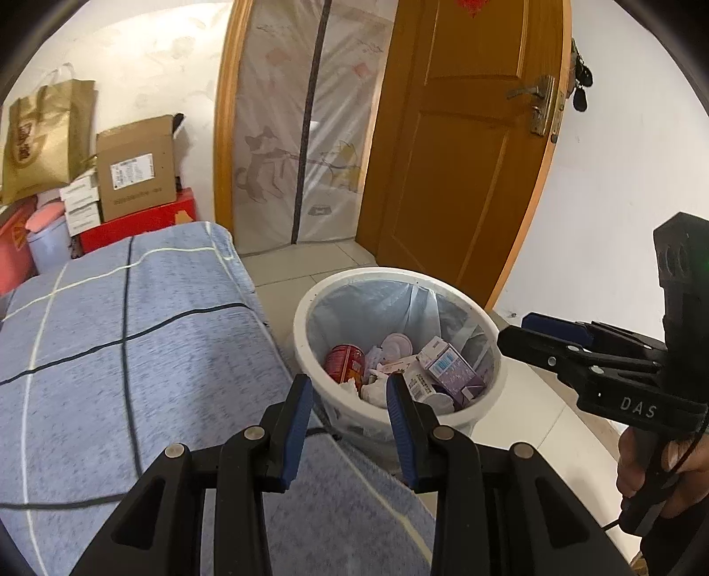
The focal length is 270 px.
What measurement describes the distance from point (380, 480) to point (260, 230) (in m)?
1.343

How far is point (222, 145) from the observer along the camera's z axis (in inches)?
28.24

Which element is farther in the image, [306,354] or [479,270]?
[479,270]

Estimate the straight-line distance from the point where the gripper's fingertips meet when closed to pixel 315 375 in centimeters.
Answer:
9.9

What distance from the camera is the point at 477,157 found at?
0.664 metres

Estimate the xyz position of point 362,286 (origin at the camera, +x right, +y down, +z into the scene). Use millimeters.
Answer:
(15, -32, 368)

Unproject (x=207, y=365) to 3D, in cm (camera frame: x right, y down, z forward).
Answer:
(-12.4, 4.8, 20.9)

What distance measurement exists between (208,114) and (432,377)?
0.965 m

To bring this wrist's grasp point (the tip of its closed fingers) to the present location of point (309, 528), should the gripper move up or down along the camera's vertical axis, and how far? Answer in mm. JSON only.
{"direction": "down", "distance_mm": 100}

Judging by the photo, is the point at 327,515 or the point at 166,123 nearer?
the point at 327,515

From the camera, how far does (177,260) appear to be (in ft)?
1.060

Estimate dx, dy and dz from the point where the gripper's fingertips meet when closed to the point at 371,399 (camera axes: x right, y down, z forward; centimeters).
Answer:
(2.2, 6.6, 16.4)

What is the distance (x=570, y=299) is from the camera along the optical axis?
0.804 metres

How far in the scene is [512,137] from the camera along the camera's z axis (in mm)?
515

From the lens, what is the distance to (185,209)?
0.662 metres

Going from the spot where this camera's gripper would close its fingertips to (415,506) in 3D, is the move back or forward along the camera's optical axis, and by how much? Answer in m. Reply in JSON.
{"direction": "forward", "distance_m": 0.037}

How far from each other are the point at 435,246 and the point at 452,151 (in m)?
0.357

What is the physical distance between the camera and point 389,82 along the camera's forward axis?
39.66 inches

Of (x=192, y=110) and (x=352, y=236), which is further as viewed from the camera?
(x=352, y=236)

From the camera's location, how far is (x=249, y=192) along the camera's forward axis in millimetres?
1146

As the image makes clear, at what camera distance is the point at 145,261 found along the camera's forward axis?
0.310 m

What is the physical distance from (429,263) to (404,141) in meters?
0.590

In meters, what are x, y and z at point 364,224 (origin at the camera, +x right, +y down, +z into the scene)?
(0.073, -0.493, 1.520)

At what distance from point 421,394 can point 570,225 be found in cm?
95.5

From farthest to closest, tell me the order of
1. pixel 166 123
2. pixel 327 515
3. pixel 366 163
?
pixel 366 163, pixel 166 123, pixel 327 515

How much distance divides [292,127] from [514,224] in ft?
3.394

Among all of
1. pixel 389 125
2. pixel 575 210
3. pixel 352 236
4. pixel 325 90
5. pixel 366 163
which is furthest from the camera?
pixel 352 236
